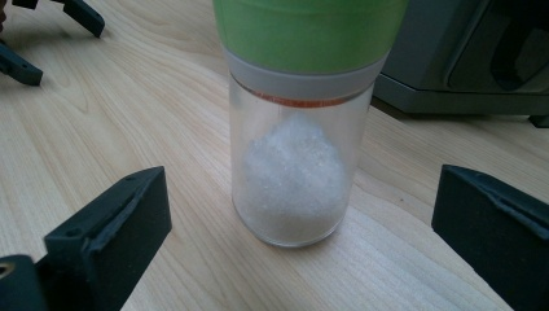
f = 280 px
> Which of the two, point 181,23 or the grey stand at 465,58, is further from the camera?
Point 181,23.
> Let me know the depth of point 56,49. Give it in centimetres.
25.3 cm.
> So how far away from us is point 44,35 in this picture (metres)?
0.270 m.
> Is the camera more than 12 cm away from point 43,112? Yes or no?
Yes.
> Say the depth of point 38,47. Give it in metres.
0.256 m.
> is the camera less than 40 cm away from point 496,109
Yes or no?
Yes.
